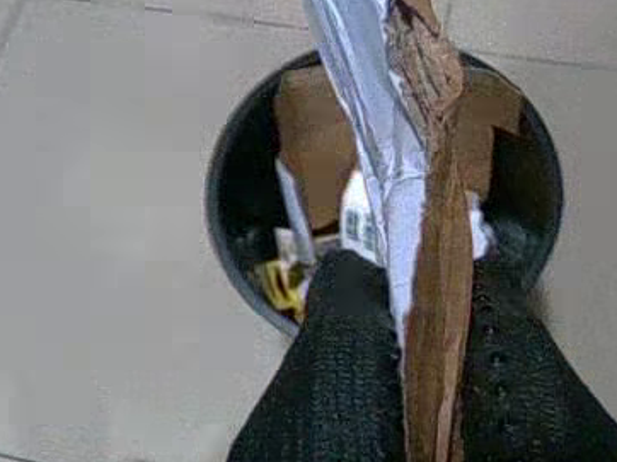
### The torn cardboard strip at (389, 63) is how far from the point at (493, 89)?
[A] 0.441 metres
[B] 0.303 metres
A

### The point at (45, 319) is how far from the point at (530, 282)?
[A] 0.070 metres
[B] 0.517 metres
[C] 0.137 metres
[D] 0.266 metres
B

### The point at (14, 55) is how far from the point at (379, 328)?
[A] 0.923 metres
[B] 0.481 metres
A

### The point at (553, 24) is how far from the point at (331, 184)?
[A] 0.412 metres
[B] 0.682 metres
A

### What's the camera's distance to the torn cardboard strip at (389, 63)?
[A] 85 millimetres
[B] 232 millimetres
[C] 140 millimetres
A

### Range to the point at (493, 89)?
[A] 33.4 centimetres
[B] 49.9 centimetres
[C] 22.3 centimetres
B

